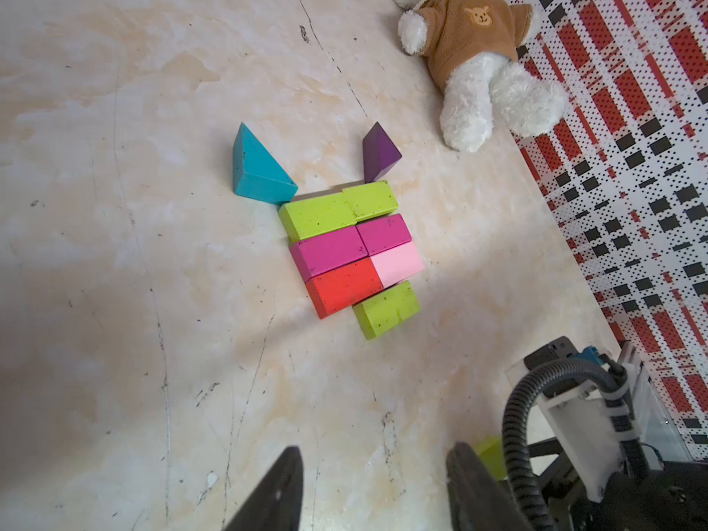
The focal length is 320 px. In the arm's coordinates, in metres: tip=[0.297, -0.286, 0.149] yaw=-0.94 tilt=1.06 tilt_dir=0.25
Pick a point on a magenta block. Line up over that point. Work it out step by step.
Magenta block: at (327, 252)
Where the gripper would land: (254, 459)
Error right in the picture ≈ 0.031 m
Error up in the picture ≈ 0.139 m
Picture right, in the arm's axes = (cos(yaw), sin(yaw)) = (cos(-0.94), sin(-0.94)) = (0.590, -0.808)
Picture up, in the arm's axes = (-sin(yaw), cos(yaw)) = (0.808, 0.590)
Move = error right × picture right + error up × picture up = 0.031 × (0.590, -0.808) + 0.139 × (0.808, 0.590) = (0.131, 0.057) m
Target = tip + move = (0.297, -0.286) + (0.131, 0.057) = (0.428, -0.229) m
Distance to move = √(0.131² + 0.057²) = 0.143 m
Already lined up (within 0.02 m)? 0.143 ≥ 0.02, so no
